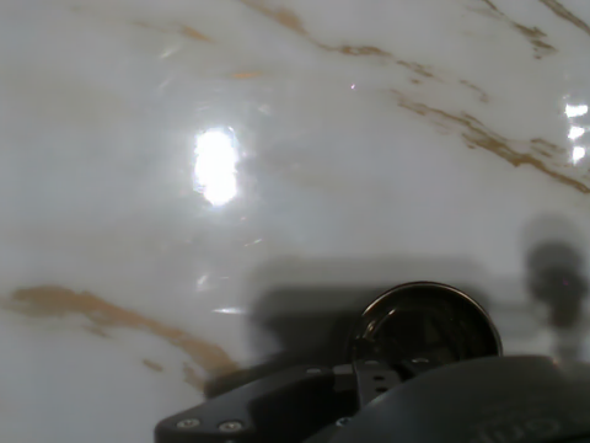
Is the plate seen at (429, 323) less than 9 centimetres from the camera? No
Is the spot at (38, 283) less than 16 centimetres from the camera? No
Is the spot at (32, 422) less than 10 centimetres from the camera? No
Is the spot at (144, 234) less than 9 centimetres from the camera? No
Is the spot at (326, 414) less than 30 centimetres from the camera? Yes
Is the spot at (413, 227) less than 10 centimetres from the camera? No
